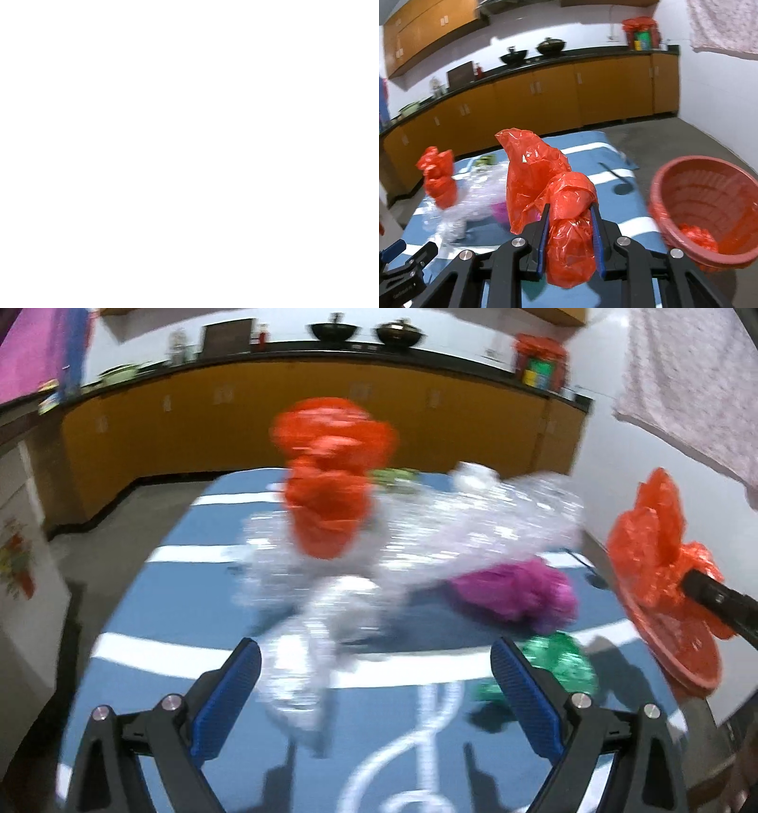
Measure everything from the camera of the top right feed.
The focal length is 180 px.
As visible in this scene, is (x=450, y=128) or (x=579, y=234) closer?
(x=579, y=234)

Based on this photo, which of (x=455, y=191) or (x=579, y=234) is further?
(x=455, y=191)

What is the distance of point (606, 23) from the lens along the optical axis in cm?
167.9

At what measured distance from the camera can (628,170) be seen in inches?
13.54

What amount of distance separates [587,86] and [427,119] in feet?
5.765

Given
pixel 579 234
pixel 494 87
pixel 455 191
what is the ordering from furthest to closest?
pixel 494 87 > pixel 455 191 > pixel 579 234

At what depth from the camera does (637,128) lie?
166.2 cm

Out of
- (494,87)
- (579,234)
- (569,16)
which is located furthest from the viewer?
(569,16)

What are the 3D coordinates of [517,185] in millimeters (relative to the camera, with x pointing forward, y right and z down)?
(137, -41, 25)

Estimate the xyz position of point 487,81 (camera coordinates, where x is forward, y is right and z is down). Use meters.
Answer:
(1.438, -0.763, -0.688)

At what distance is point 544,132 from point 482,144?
26.75 inches

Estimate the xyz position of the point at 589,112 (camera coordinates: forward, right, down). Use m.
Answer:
(1.675, 0.197, -0.403)

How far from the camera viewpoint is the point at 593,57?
55.90 inches

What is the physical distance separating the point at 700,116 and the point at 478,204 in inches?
74.55

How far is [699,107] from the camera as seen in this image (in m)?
1.341

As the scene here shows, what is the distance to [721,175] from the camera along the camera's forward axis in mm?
299

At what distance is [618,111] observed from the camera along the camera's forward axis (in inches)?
66.57

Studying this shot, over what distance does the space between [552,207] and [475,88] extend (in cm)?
173.5

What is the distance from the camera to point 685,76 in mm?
1427

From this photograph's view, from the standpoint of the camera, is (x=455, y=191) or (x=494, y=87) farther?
(x=494, y=87)

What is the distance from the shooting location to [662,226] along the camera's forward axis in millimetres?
209

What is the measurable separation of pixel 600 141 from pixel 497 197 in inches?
12.08

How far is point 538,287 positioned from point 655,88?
189.2cm
